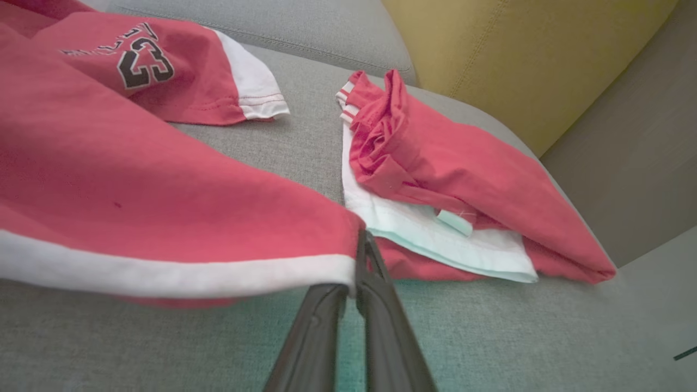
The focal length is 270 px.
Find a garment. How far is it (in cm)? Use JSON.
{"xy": [429, 161], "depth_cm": 15.6}
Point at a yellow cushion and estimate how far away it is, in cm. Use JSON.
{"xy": [524, 57], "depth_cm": 42.7}
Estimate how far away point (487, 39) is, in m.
0.419
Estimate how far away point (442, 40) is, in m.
0.490
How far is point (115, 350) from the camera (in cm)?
9.8
